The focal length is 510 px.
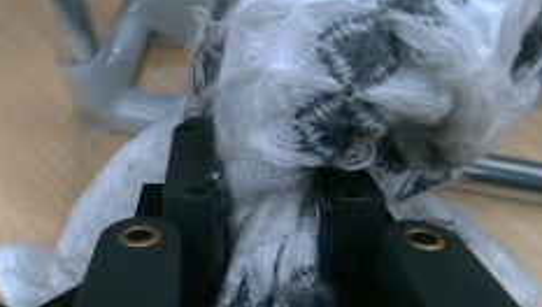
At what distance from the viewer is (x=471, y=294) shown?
0.064 meters

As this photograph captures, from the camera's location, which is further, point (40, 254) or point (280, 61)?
point (40, 254)

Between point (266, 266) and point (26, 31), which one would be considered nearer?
point (266, 266)

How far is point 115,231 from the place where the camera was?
70 mm

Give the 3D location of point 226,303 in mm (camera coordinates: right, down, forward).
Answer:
(-7, 24, 80)

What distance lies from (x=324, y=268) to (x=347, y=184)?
0.044ft

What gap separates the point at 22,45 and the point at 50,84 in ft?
0.062

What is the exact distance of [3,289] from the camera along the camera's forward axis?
88mm

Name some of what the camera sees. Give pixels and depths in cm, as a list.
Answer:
- black-and-white patterned cloth (368, 38): 7.0 cm

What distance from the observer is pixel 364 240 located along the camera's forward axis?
0.077 m

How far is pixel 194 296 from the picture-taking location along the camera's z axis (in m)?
0.078

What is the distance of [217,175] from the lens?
0.263 feet

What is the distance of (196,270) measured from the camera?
77 mm

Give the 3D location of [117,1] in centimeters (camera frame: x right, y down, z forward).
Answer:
(-4.9, -4.9, 15.6)

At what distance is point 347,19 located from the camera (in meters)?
0.069

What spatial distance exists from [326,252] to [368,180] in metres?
0.013
